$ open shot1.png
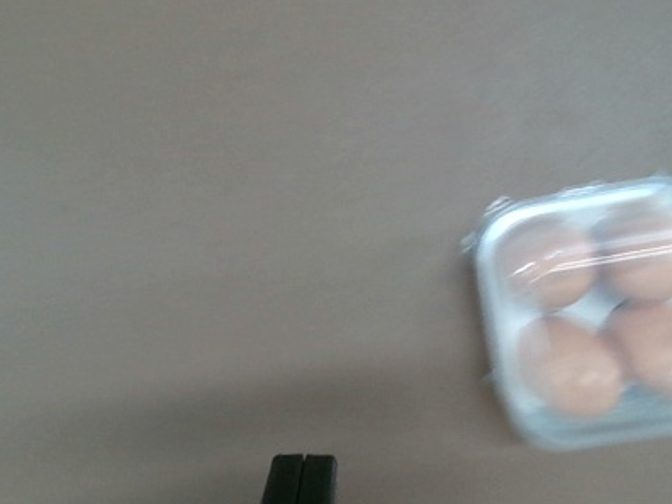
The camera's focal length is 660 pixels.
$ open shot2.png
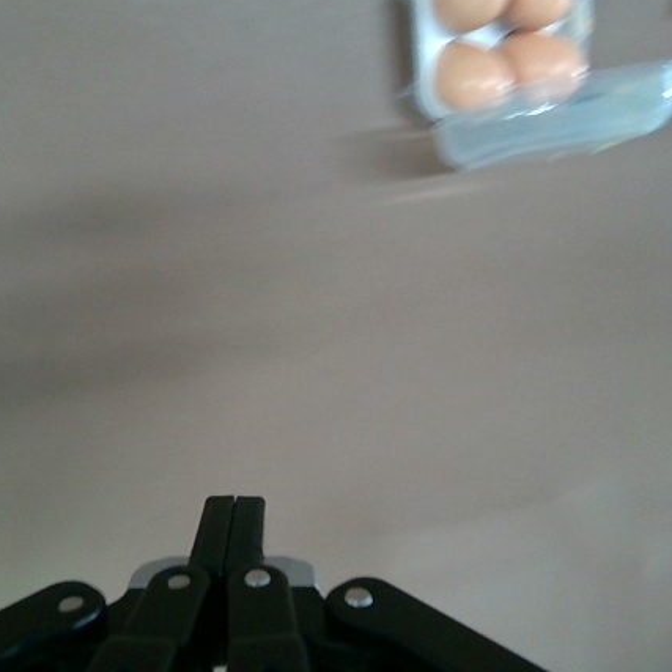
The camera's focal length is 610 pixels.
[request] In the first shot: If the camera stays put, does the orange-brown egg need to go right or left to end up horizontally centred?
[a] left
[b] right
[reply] [a]
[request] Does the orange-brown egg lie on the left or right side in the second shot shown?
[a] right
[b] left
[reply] [a]
